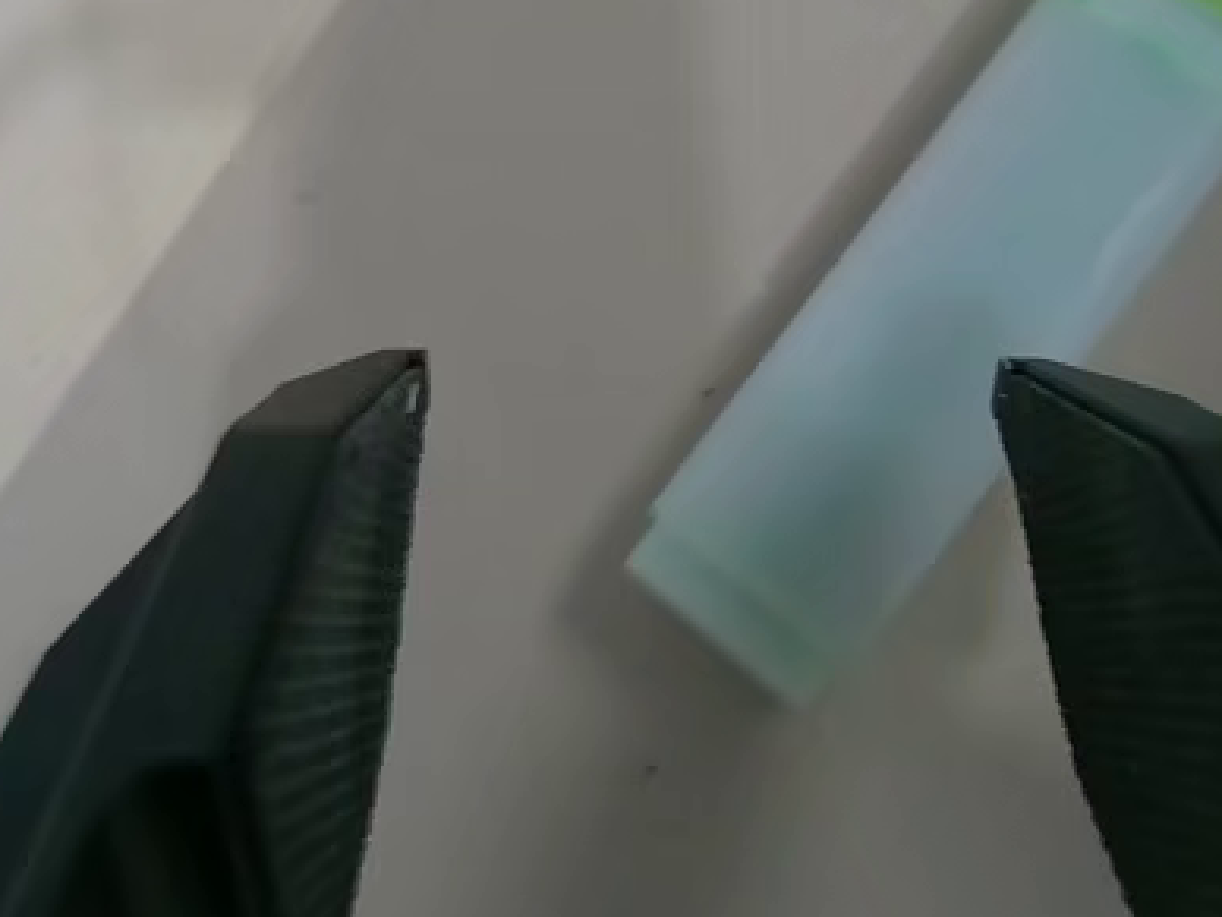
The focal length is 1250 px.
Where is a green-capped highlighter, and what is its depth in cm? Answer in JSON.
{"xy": [1047, 200], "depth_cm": 11.7}
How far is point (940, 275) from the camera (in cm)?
11.8
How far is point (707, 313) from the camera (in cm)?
13.7
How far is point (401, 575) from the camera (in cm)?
9.1
